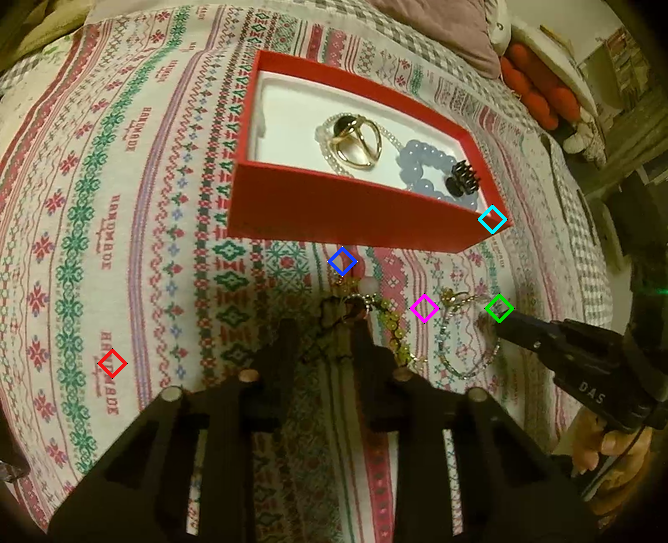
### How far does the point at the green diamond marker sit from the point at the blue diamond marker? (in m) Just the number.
0.163

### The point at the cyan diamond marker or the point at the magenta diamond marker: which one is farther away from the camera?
point at the magenta diamond marker

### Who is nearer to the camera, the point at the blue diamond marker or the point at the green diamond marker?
point at the blue diamond marker

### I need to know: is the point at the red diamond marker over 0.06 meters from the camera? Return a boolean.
true

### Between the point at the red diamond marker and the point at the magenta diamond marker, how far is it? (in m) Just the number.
0.182

